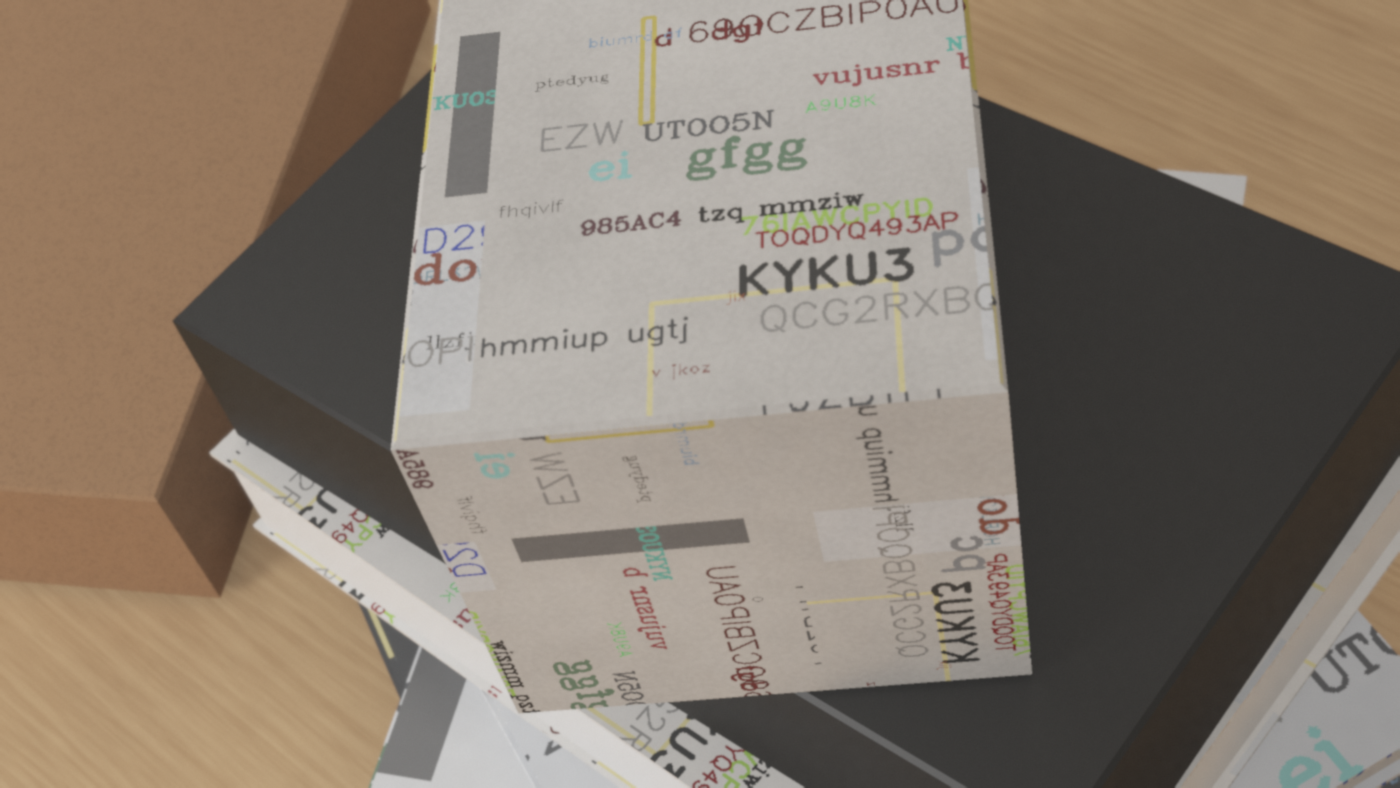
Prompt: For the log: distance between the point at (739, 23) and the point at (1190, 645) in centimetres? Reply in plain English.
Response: The distance separating the point at (739, 23) and the point at (1190, 645) is roughly 10.6 cm.

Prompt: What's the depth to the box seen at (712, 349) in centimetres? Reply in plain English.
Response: The camera is separated from the box seen at (712, 349) by 25.9 cm.

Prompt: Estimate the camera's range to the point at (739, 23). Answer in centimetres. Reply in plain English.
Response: Seen from the camera, the point at (739, 23) lies at a depth of 29.2 cm.

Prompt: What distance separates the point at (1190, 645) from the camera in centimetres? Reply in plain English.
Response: The point at (1190, 645) sits 30.2 cm from the camera.

